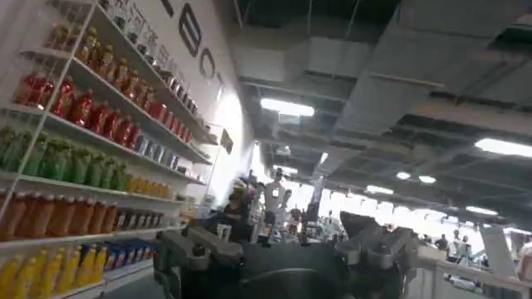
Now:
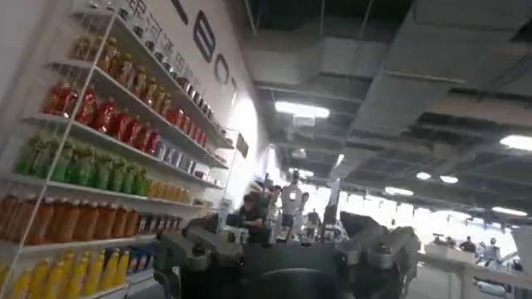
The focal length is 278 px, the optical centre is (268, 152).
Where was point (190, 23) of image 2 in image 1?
[175, 16]
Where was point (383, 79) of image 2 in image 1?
[367, 80]
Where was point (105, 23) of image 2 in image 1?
[85, 11]
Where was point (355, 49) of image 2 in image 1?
[341, 49]
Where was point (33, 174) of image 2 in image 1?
[3, 167]
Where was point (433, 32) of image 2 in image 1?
[416, 36]
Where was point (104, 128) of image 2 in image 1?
[81, 121]
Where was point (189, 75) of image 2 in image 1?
[173, 69]
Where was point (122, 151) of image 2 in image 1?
[101, 144]
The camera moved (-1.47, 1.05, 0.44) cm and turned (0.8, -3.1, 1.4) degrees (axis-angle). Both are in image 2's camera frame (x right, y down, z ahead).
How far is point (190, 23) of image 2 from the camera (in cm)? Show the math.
Match in image 1: (175, 16)
Lens distortion: small
Corrected for the turn = (175, 16) rotated by (-0.8, 3.1, -1.4) degrees = (189, 25)
Shift in y = 25 - 23 = 2 px, too small to triangulate
Depth by eye ~ 300.9 cm
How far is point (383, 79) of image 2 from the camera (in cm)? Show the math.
Match in image 1: (367, 80)
Lens distortion: small
Corrected for the turn = (367, 80) rotated by (-0.8, 3.1, -1.4) degrees = (382, 80)
Shift in x = 382 - 383 = -1 px, too small to triangulate
Depth by eye ~ 420.7 cm
